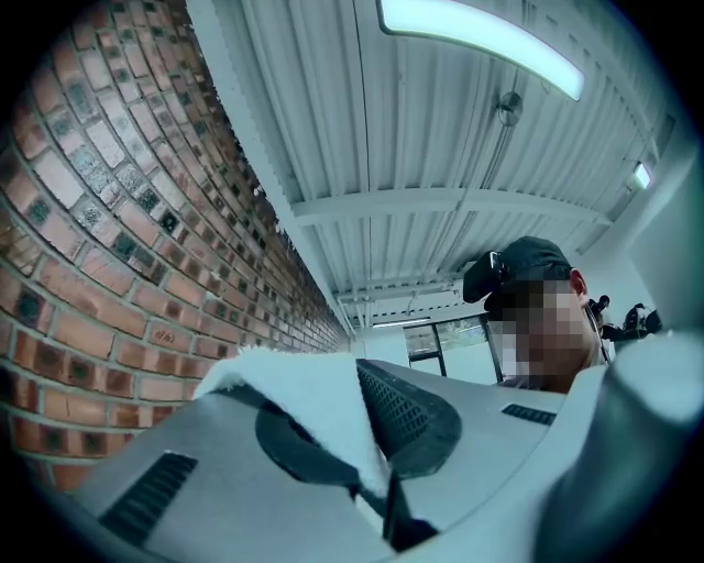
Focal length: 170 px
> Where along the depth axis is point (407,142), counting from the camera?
0.934m.
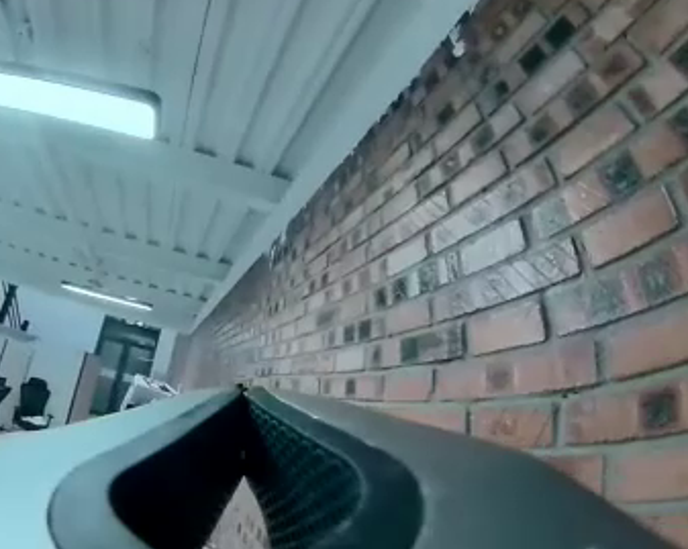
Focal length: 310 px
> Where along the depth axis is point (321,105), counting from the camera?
1.280m.
